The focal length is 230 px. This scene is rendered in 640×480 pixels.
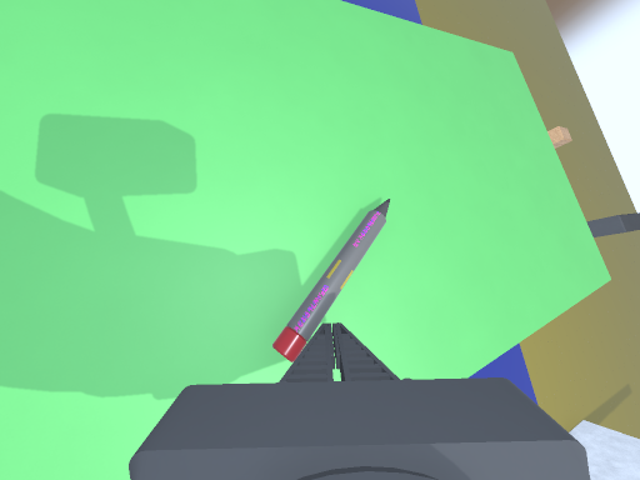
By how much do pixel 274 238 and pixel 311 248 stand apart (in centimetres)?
2.6

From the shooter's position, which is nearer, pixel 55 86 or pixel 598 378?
pixel 55 86

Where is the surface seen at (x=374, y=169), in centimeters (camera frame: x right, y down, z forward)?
(4.5, -5.8, 19.0)

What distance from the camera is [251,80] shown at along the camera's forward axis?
16.5cm

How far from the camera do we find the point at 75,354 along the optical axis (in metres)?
0.10

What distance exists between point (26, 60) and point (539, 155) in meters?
0.48

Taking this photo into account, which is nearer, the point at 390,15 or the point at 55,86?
the point at 55,86

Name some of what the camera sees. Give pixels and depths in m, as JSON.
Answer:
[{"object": "marker", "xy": [330, 285], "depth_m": 0.136}]

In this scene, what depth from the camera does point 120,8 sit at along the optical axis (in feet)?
0.46

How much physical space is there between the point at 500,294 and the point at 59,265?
1.014 feet

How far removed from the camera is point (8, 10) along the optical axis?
0.390ft

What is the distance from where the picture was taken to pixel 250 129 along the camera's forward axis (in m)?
0.16

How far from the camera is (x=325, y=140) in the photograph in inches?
6.98

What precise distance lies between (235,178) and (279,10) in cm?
16.0

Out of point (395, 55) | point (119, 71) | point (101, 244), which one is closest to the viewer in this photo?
point (101, 244)

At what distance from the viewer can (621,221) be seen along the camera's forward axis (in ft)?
3.06

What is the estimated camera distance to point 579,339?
1.69m

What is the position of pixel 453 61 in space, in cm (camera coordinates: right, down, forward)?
(16.1, -21.6, 27.8)
